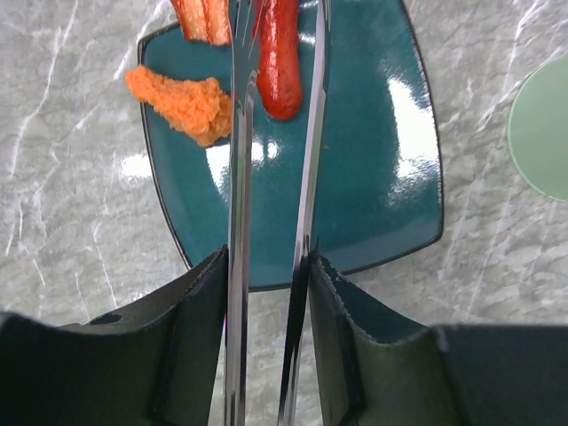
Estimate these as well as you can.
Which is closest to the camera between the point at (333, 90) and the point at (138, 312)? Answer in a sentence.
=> From the camera's viewpoint, the closer of the point at (333, 90) and the point at (138, 312) is the point at (138, 312).
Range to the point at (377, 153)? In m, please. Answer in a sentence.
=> The depth at the point at (377, 153) is 0.232 meters.
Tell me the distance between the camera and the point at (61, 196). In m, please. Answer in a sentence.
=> The depth of the point at (61, 196) is 0.247 meters.
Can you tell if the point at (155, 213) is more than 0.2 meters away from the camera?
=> yes
